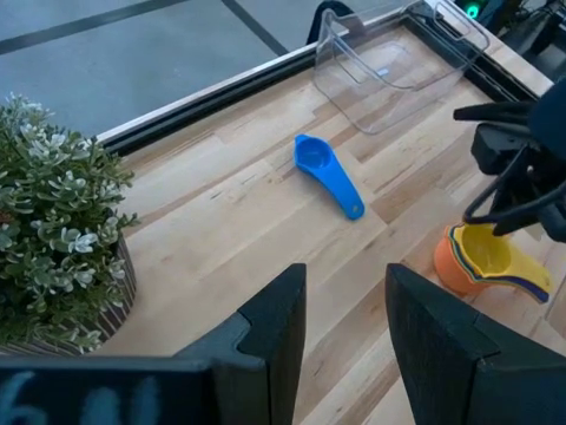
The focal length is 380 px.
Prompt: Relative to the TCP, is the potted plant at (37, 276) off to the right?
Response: no

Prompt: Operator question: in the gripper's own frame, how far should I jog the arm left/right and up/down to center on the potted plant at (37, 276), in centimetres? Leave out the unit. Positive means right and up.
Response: [-16.8, -5.0]

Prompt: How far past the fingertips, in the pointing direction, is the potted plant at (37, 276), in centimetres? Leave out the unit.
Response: 9.2

